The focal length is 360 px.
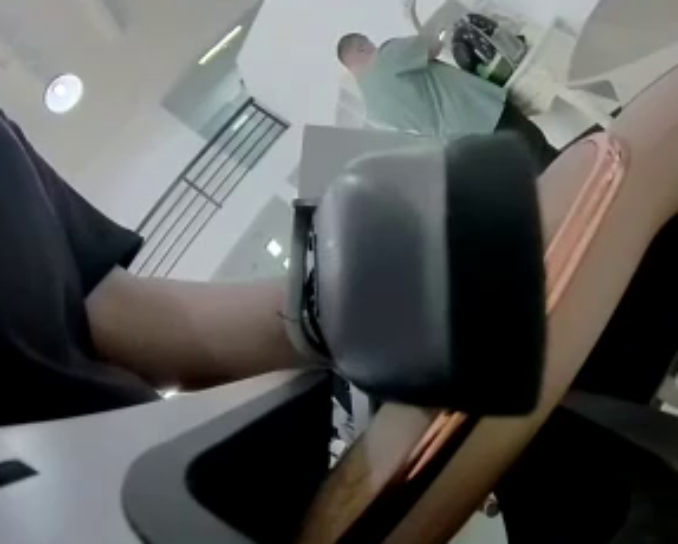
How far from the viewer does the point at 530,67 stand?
1300 millimetres

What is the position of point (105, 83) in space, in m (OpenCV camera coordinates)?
(-3.809, -2.733, 4.766)

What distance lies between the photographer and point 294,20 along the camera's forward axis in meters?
2.687

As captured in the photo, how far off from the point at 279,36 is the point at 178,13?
11.488 ft

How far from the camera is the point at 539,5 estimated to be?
50.88 inches

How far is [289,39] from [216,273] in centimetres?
311.1

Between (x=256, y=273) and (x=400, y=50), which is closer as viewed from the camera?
(x=400, y=50)

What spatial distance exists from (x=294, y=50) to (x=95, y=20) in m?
3.983

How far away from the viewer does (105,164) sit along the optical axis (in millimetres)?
4755

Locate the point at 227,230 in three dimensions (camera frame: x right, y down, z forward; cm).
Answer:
(-152.1, -53.3, 486.6)

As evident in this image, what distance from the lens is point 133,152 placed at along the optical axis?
15.791 ft

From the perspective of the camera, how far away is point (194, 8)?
4958mm

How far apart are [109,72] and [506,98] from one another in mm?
6045

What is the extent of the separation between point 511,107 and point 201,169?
446.7 cm

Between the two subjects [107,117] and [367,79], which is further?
[107,117]

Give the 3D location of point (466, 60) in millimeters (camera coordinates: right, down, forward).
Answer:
(649, -1102, 1568)

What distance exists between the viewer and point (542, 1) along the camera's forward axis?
1.264m

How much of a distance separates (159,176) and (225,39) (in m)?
2.472

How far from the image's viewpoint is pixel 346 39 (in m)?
1.699

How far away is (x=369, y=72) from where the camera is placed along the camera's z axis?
5.112ft
